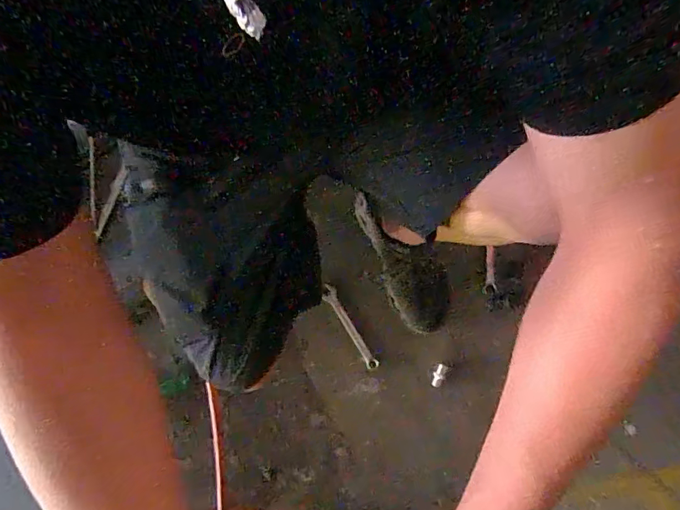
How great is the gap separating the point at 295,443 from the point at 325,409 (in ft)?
0.23

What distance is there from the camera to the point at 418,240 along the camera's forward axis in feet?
2.17

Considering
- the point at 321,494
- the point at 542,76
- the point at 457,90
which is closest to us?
the point at 542,76

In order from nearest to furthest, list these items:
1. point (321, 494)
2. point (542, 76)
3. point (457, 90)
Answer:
1. point (542, 76)
2. point (457, 90)
3. point (321, 494)

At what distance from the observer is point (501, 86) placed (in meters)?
0.35

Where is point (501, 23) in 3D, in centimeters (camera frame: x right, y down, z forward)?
(12.1, -17.3, 33.1)

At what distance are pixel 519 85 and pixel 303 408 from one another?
1.954 feet

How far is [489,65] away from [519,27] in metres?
0.04

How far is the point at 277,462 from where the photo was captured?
71.7 centimetres

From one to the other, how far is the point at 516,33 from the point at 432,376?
0.55 metres

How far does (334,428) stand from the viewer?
74.0cm

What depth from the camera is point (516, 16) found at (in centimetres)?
31.9

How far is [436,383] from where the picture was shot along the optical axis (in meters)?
0.73

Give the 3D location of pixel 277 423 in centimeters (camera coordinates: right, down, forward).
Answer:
(-10.3, 28.0, 73.4)

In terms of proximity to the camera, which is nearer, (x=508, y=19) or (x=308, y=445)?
(x=508, y=19)

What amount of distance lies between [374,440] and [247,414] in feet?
0.70

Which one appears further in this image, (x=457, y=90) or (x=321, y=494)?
(x=321, y=494)

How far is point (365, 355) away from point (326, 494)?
22.8 centimetres

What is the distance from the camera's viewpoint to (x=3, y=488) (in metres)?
0.75

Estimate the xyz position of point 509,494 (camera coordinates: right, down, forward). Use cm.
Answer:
(10.1, 14.3, 26.4)

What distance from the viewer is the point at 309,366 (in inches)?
29.79

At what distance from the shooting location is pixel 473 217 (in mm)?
404

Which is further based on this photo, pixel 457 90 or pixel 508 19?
pixel 457 90
